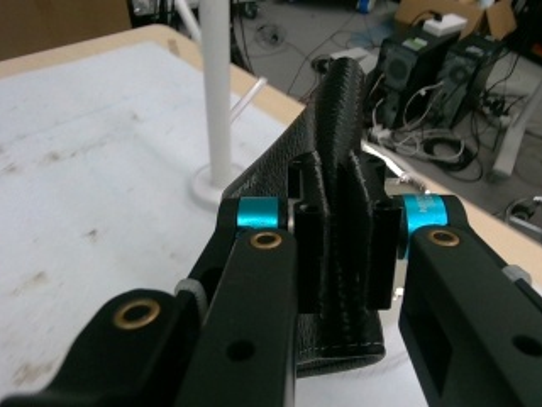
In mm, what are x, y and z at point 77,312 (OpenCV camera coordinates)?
(-141, 80, 279)

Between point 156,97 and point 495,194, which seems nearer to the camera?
point 156,97

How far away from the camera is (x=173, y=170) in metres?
0.391

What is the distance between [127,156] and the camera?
0.401m

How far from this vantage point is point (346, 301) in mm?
102

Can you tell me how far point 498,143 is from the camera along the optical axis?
4.919ft

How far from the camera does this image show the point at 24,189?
0.363 metres

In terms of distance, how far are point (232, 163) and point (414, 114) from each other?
4.516 feet

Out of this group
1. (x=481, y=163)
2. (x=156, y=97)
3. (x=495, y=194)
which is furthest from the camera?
(x=481, y=163)

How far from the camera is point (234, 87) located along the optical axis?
0.522m

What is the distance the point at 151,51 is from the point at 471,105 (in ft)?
5.040

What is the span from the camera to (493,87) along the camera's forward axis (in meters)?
1.761

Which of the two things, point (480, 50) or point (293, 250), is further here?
point (480, 50)

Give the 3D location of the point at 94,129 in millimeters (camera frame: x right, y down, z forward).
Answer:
(-199, -83, 432)

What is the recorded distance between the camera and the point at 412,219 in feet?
0.290

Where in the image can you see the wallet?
[334,119]

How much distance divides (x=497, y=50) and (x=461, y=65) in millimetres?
200
